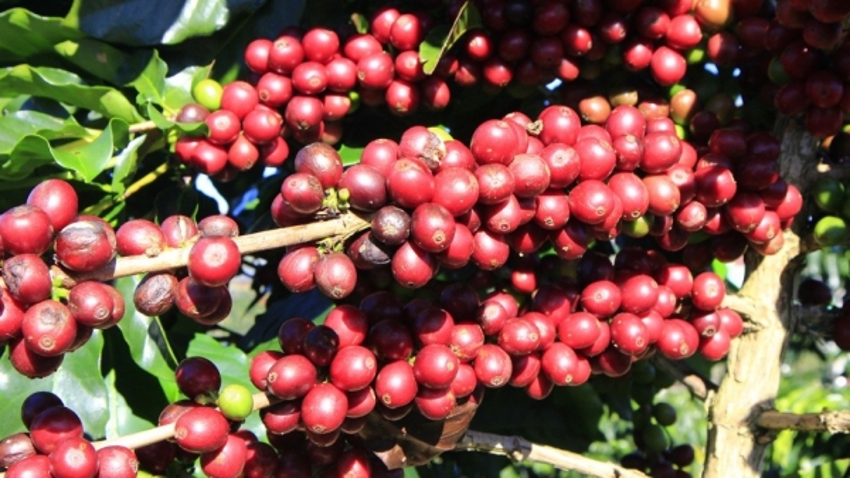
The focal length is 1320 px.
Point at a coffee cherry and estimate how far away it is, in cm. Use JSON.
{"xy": [85, 246], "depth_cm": 31.4}
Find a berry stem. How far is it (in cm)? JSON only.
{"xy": [241, 241], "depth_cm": 32.8}
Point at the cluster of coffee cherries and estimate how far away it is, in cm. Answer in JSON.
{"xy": [540, 195], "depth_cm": 36.7}
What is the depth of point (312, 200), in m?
0.333
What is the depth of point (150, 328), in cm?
43.9
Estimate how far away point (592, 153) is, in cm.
37.0
